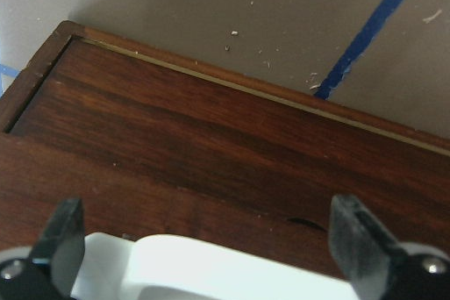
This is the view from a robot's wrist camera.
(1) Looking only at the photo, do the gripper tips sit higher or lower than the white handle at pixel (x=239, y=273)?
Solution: Higher.
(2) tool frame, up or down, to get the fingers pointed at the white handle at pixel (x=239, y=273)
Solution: Down.
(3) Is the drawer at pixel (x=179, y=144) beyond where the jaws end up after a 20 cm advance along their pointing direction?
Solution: No.
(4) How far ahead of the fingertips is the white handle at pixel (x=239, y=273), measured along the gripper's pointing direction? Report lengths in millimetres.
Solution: Around 5 mm.
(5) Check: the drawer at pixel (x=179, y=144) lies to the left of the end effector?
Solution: Yes.
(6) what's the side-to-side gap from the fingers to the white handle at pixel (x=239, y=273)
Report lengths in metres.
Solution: Right 0.015 m.
